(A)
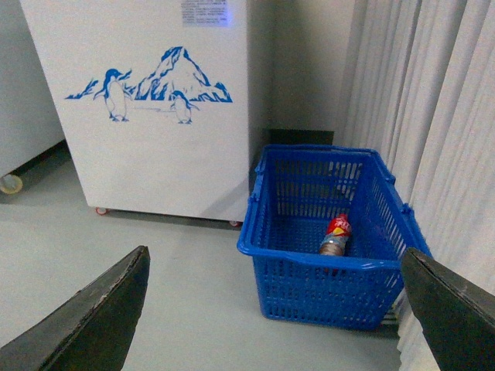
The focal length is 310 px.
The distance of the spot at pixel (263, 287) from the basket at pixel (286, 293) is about 4.9 centimeters.
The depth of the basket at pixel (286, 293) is 62.1 centimeters.
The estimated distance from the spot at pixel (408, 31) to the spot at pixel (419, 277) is 64.7 centimeters.
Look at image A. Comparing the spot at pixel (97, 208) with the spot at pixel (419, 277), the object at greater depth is the spot at pixel (97, 208).
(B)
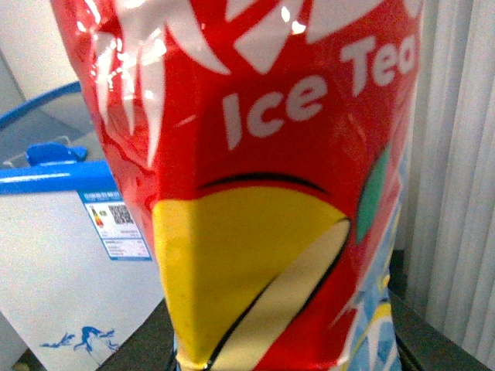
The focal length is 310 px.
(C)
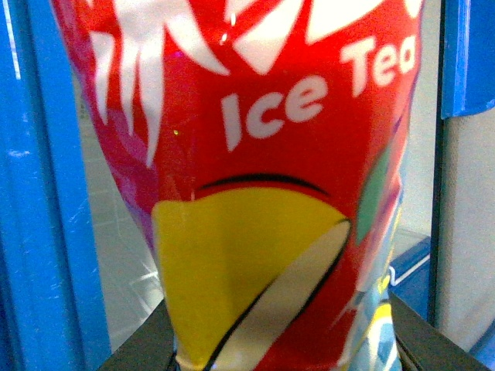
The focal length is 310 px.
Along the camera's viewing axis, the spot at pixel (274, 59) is 4.7 centimeters out.
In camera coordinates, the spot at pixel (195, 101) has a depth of 4.8 centimeters.
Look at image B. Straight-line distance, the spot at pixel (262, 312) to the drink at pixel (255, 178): 2.7 centimeters.
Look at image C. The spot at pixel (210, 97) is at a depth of 4.8 centimeters.
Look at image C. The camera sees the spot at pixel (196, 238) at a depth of 5.4 centimeters.
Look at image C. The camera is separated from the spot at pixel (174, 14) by 4.7 centimeters.
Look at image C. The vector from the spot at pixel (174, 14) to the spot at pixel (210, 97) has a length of 1.4 centimeters.
